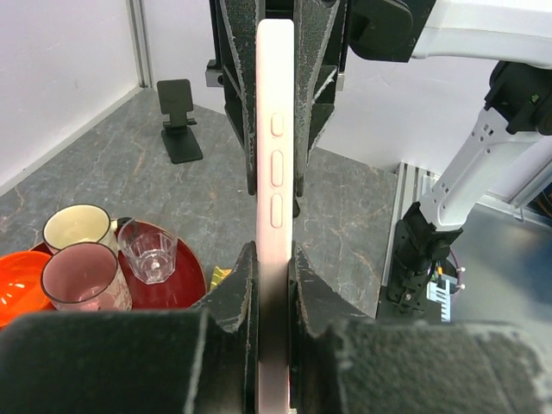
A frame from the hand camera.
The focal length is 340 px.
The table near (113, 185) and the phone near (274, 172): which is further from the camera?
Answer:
the table
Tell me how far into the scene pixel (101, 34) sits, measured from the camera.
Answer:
74.4 centimetres
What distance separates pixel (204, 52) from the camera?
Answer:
82.6 centimetres
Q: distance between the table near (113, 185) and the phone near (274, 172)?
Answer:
65.1 centimetres
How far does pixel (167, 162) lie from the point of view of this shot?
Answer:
73.4 centimetres
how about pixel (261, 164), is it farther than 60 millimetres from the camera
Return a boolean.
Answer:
true
